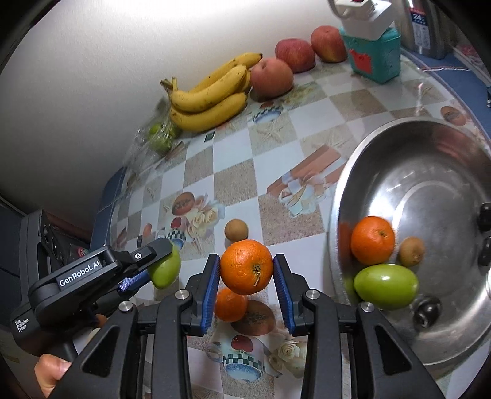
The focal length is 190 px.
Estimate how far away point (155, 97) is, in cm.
39.2
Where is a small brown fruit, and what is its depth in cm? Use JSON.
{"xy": [236, 229], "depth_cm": 20.1}
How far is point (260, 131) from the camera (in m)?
0.262
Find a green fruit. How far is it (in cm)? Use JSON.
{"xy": [387, 286], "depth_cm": 9.8}
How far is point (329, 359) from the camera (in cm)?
4.0
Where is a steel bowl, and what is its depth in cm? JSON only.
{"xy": [384, 179], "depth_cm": 14.9}
